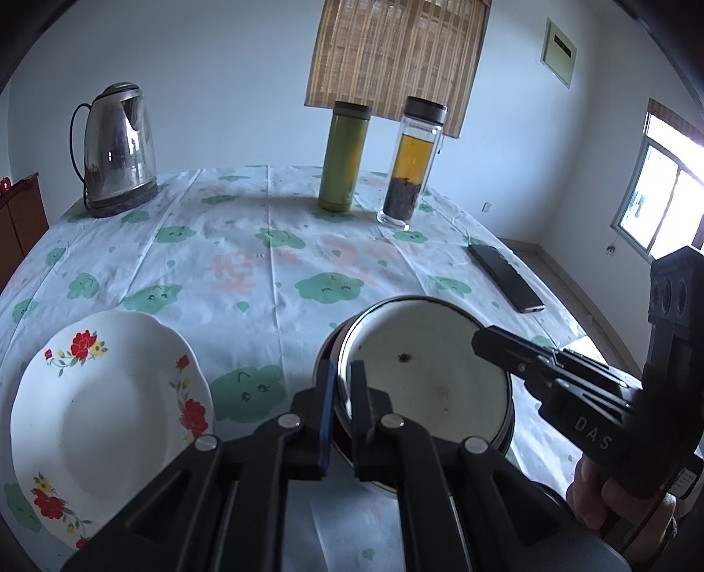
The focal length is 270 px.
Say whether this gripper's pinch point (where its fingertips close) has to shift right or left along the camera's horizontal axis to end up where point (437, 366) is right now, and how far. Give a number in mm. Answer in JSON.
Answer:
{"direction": "right", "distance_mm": 62}

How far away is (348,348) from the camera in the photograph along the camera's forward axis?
0.132 metres

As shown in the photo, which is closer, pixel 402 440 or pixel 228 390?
pixel 402 440

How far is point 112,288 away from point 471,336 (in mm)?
347

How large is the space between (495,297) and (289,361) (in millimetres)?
291

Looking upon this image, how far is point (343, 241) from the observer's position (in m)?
0.357

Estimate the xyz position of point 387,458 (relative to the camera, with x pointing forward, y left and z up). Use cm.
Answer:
(6.7, -1.3, -4.5)

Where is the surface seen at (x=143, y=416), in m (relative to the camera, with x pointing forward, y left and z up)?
(0.132, 0.136, -0.079)

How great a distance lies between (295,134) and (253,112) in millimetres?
306

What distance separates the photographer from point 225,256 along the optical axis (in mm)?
292

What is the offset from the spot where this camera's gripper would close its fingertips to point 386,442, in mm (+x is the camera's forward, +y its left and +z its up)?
(-58, -13, -8)

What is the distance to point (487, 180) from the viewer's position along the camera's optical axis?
6.431 ft

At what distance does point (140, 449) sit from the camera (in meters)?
0.117

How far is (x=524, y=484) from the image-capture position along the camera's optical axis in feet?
0.147

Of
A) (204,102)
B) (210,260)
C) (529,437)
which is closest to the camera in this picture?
(529,437)

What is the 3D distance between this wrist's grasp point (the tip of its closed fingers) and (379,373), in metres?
0.043

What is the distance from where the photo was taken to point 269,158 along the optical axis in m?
1.486

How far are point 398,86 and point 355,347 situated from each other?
191.8 centimetres

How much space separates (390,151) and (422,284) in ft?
5.602

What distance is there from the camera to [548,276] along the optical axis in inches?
91.28

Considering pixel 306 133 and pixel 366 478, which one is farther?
pixel 306 133

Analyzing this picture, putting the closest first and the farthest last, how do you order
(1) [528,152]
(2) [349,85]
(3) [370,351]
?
(3) [370,351] → (2) [349,85] → (1) [528,152]

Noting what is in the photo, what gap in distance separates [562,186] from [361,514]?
3.476 meters

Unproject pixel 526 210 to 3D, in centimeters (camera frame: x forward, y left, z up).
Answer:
(226.7, -193.8, 95.7)

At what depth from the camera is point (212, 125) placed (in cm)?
122.1

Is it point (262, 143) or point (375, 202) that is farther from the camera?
point (262, 143)

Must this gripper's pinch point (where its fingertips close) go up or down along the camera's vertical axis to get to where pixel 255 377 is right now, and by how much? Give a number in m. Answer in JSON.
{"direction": "down", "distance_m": 0.023}
